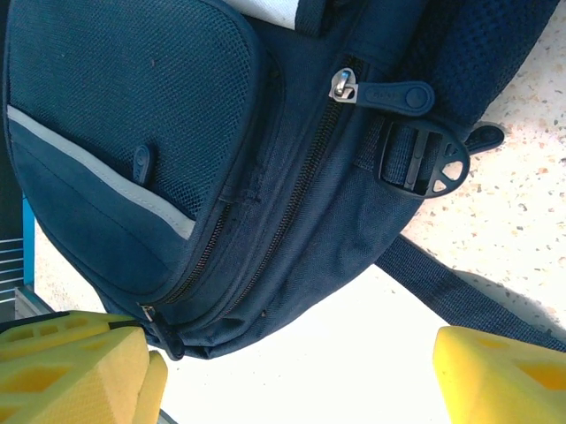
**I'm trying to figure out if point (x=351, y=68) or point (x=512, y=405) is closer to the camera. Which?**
point (x=512, y=405)

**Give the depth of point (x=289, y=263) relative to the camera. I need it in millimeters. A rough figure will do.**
173 mm

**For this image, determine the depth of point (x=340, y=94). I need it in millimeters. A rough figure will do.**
136 mm

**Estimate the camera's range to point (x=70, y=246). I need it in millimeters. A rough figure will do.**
218 mm

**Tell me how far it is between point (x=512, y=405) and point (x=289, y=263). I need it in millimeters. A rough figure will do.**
117 mm

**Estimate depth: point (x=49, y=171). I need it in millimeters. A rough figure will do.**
236 mm

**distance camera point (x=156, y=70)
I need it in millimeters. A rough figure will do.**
165 mm

